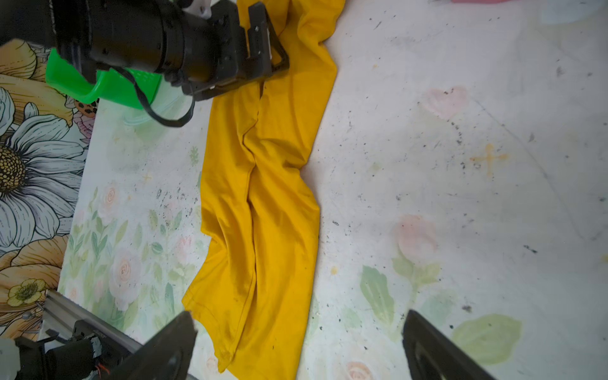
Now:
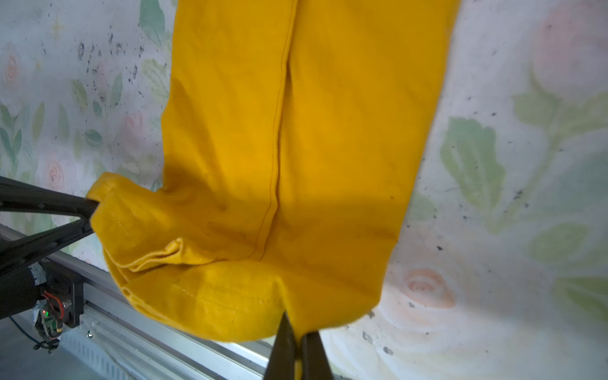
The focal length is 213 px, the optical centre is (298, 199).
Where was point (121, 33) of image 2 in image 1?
[185, 188]
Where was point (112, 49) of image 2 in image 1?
[178, 196]
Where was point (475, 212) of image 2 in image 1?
[382, 326]
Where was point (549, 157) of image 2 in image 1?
[413, 295]
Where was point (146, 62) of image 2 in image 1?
[198, 207]
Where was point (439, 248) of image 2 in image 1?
[365, 348]
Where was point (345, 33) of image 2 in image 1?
[307, 213]
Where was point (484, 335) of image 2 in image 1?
out of view
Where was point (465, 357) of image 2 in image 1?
out of view
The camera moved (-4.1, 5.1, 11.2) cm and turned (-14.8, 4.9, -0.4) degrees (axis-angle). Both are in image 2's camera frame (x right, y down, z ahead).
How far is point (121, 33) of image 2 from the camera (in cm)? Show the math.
In image 1: (185, 188)
Lens distortion: small, but non-square pixels can throw off triangulation
Depth ≈ 22.2 cm
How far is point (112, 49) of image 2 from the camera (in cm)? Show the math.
In image 1: (178, 196)
Lens distortion: small, but non-square pixels can throw off triangulation
Depth ≈ 22.9 cm
